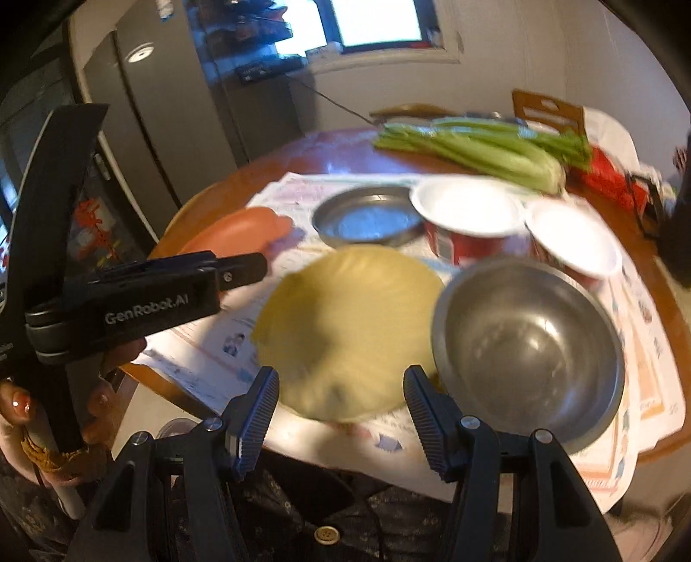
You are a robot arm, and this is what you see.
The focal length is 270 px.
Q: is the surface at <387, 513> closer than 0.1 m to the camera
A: No
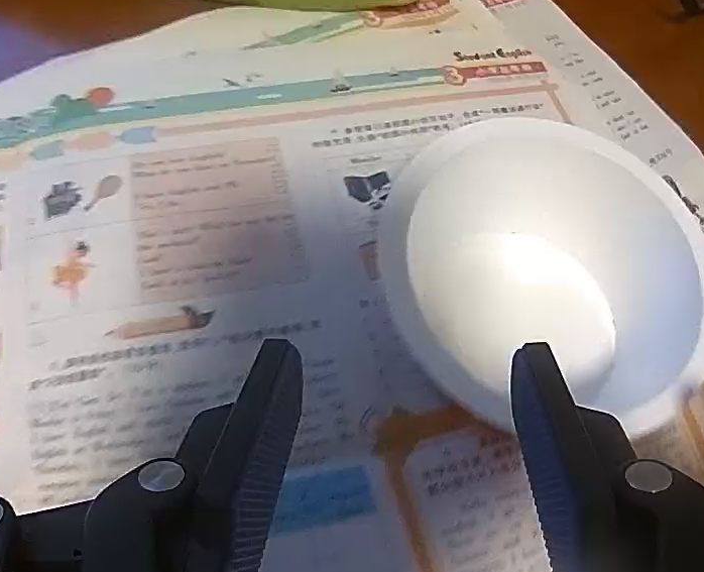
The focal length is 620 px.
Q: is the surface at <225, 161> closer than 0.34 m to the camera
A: Yes
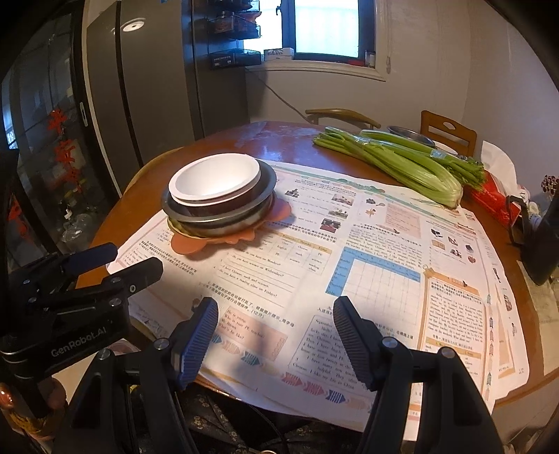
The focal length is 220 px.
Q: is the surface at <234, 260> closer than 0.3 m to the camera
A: Yes
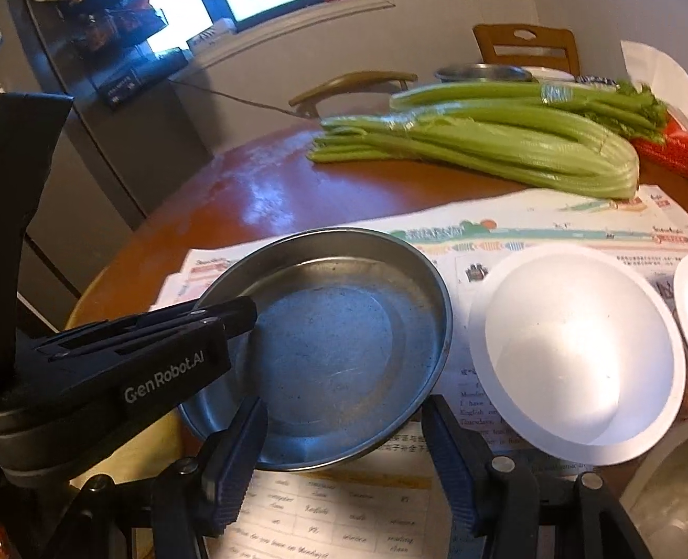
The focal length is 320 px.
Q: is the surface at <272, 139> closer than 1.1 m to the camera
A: Yes
